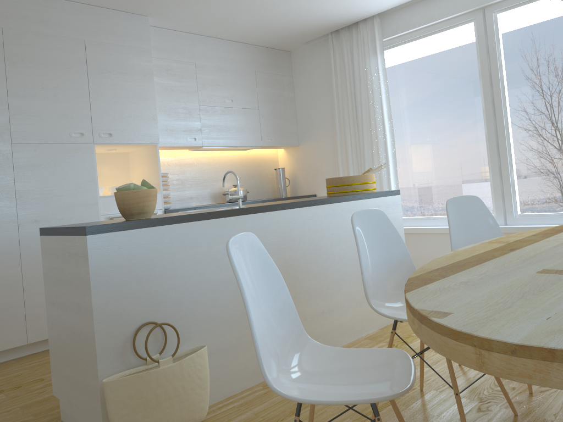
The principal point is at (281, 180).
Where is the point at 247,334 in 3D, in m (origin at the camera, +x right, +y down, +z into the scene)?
(-0.18, 0.82, 2.60)

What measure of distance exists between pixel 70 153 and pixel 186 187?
1.55 m

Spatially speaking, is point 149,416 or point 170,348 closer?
point 149,416

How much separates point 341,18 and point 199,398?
3.90 m

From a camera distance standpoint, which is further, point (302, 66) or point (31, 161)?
point (302, 66)

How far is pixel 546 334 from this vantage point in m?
0.85

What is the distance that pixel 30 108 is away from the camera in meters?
3.63

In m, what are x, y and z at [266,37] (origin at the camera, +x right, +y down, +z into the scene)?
(-0.16, -1.55, 5.27)

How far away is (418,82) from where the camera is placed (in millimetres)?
4791

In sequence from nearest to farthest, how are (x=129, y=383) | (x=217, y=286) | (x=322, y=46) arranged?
1. (x=129, y=383)
2. (x=217, y=286)
3. (x=322, y=46)

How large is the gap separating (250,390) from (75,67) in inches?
112

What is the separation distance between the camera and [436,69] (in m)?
4.65

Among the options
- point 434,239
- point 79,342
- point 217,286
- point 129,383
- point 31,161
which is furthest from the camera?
point 434,239

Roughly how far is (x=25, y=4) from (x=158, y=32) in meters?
1.25

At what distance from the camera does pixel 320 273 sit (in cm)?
303

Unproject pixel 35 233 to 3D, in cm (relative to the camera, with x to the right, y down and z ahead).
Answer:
(-181, 39, 359)

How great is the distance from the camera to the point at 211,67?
5.07 meters

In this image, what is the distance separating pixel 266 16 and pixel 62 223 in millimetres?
2614

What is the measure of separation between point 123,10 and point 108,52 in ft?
1.36

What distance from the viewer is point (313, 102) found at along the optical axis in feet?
18.6

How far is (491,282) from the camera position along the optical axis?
129 centimetres

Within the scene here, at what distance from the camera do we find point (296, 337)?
1.63 m

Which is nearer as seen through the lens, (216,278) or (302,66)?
(216,278)
